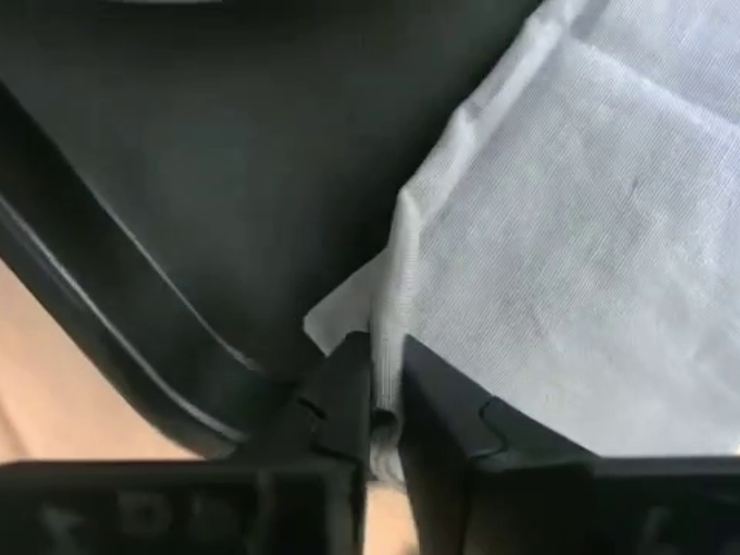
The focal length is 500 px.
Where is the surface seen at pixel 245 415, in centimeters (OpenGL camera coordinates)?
(-3.2, -3.5, -12.7)

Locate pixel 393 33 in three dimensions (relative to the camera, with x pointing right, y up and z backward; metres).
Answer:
(0.006, 0.065, -0.133)

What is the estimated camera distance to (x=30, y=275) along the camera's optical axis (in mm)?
109

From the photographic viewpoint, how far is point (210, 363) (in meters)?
0.13

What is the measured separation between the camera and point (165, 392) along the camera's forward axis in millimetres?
117

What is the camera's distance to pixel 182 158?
131 millimetres

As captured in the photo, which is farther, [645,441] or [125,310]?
[645,441]

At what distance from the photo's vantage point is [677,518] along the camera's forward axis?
0.119 ft

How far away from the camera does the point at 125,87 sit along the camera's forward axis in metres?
0.13

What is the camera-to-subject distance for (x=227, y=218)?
134 mm

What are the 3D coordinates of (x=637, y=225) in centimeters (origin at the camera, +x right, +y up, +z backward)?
(6.9, 1.3, -13.3)

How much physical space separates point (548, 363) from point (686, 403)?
4.5 cm

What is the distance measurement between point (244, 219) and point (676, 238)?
0.11 meters

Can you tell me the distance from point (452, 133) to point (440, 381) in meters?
0.07

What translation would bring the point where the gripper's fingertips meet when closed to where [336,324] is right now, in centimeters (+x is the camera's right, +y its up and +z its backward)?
(-1.4, 0.5, -2.6)

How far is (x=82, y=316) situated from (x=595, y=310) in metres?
0.13

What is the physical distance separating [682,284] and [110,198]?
0.15 m

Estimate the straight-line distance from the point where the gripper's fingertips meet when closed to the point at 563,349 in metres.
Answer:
0.05

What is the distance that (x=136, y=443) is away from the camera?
5.53 inches

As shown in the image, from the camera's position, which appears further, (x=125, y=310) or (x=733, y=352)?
(x=733, y=352)

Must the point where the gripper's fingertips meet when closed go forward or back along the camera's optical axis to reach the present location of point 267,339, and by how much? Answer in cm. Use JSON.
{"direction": "forward", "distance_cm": 2.8}

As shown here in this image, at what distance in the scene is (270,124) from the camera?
133 millimetres

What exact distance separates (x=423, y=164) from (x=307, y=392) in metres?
0.07

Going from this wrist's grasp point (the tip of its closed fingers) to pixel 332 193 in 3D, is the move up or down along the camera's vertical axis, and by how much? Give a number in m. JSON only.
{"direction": "up", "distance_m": 0.041}
